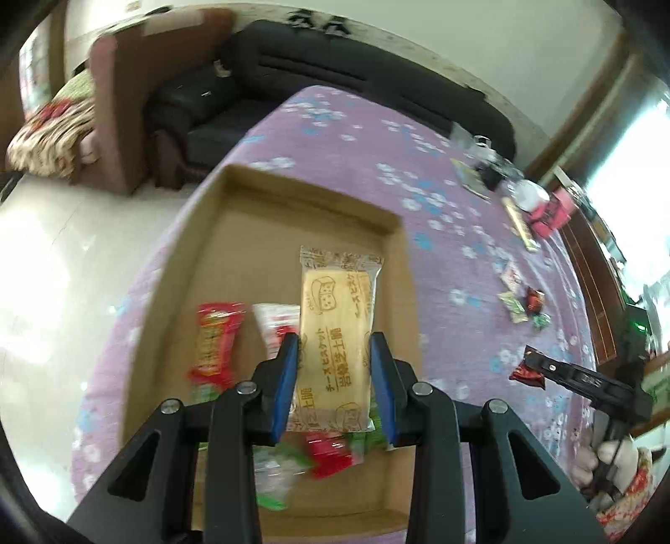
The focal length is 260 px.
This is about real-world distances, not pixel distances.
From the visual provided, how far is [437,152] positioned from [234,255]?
514mm

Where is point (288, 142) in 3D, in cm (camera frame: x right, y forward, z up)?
(-6.5, 33.5, 19.4)

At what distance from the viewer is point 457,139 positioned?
1.040m

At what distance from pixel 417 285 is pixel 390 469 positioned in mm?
193

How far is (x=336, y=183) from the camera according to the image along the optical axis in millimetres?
319

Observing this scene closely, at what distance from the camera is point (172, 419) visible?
56 mm

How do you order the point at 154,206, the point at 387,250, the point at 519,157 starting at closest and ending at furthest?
the point at 387,250
the point at 154,206
the point at 519,157

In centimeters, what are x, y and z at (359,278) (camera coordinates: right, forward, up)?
(1.3, 12.9, -0.1)

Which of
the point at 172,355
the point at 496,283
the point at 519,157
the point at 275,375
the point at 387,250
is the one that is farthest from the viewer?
the point at 519,157

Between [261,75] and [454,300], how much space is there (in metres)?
1.394

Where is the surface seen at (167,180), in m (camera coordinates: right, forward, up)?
(-0.842, 1.055, 0.485)

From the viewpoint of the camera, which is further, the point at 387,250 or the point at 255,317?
the point at 387,250

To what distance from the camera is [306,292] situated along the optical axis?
125 mm

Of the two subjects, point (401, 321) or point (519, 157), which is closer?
point (401, 321)

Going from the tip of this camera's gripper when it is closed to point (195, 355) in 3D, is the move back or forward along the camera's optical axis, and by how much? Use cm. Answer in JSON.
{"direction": "forward", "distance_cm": 3.2}

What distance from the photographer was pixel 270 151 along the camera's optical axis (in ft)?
1.016

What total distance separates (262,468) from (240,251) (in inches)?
6.94

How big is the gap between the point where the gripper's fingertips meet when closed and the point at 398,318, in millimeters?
118

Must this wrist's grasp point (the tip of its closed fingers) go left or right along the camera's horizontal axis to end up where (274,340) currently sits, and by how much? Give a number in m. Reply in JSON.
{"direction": "left", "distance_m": 0.040}

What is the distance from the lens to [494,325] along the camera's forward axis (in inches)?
11.43

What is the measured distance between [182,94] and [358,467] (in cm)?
127.3

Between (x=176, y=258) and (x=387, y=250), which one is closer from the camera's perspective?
(x=176, y=258)

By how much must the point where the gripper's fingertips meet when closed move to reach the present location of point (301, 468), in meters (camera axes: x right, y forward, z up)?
(-0.020, 0.001, -0.090)

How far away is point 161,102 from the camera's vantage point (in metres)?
0.731

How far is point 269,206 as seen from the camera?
0.255 metres

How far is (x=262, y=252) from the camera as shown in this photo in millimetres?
228

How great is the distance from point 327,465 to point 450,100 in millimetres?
1607
